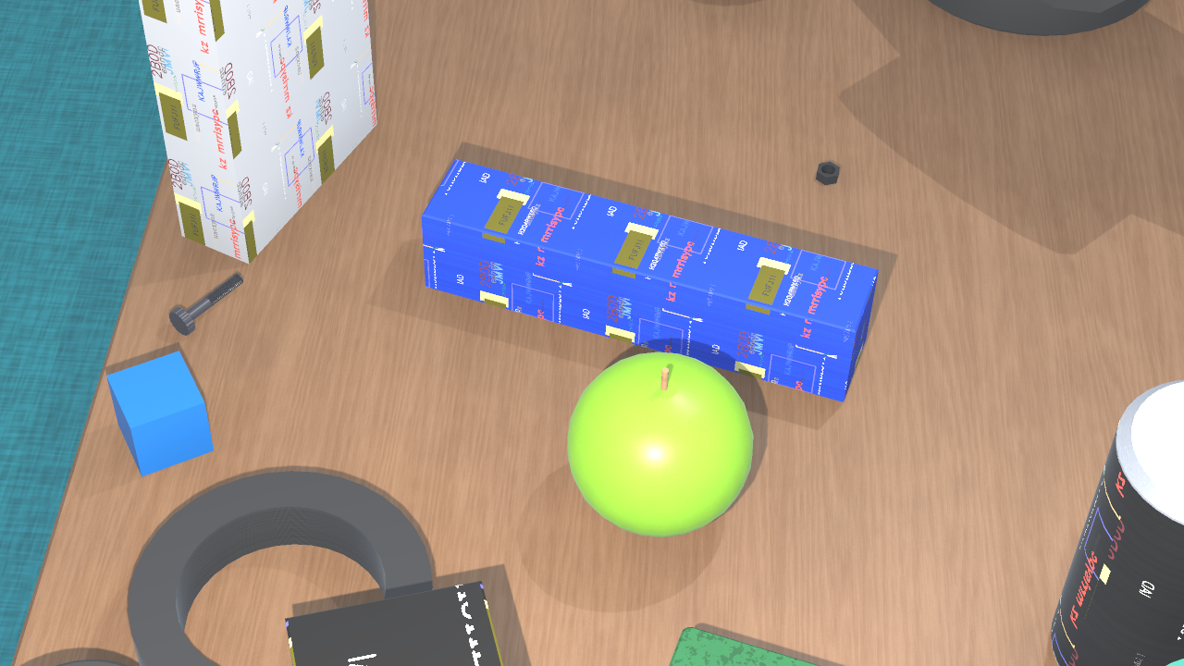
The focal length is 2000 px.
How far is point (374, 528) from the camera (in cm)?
74.9
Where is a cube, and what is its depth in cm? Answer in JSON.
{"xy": [160, 413], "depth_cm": 77.6}
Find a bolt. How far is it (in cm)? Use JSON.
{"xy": [188, 316], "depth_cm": 83.7}
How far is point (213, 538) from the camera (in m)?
0.75
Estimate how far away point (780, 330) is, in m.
0.81
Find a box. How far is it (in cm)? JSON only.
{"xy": [648, 278], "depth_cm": 81.3}
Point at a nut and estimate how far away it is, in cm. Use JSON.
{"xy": [827, 169], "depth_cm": 91.8}
